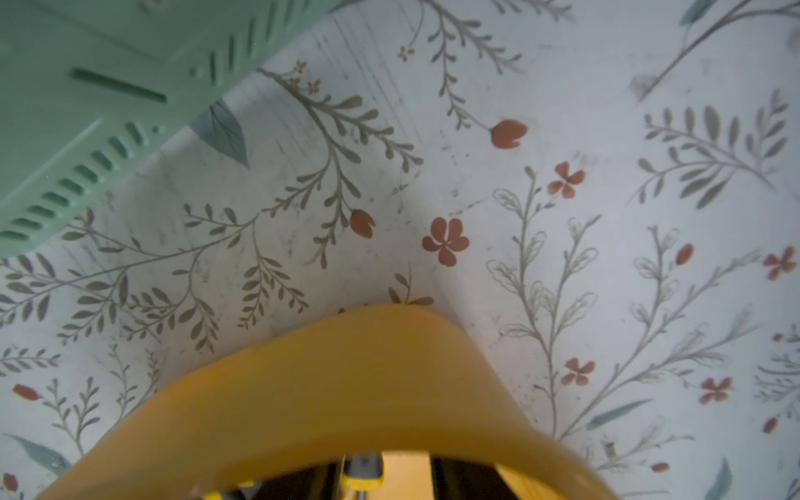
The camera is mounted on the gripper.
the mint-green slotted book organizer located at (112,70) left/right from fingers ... left: 58 millimetres
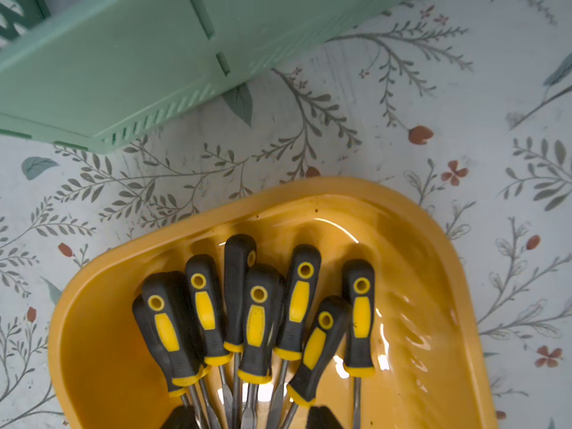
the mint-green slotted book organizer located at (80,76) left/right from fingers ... left: 58 millimetres
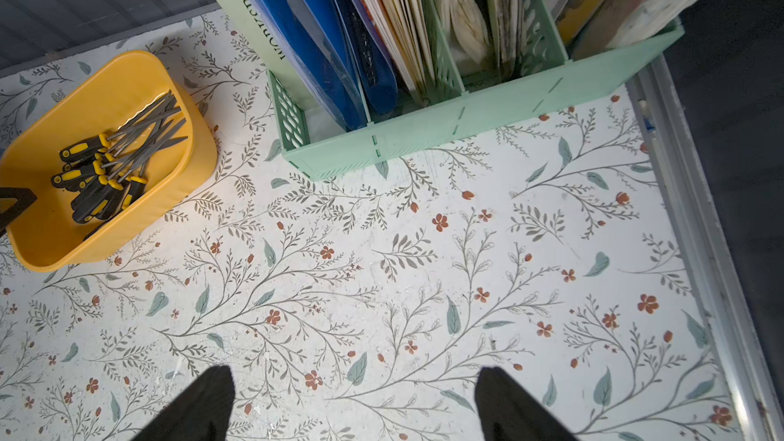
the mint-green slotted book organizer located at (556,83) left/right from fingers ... right: 167 millimetres
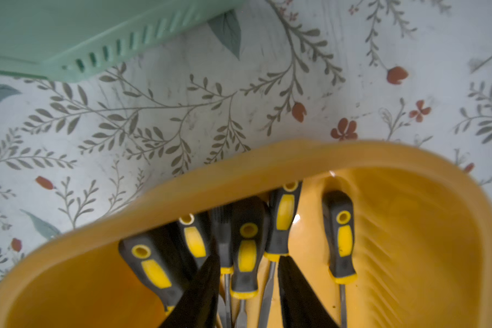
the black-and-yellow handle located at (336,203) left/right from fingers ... right: 50 millimetres
